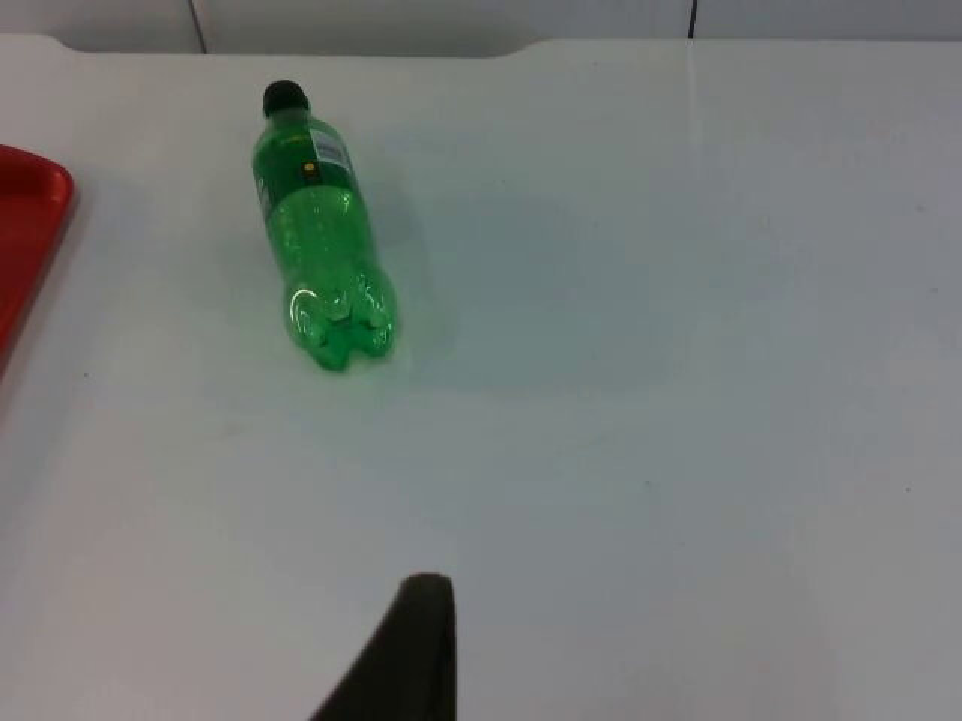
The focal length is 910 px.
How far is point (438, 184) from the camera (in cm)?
62.1
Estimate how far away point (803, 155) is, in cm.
62.3
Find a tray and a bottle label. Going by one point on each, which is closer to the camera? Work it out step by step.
Tray: pixel (35, 184), depth ≈ 61.8 cm
Bottle label: pixel (302, 158), depth ≈ 52.8 cm
Compare the depths: 52.8 < 61.8
Answer: bottle label
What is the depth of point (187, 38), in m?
0.76
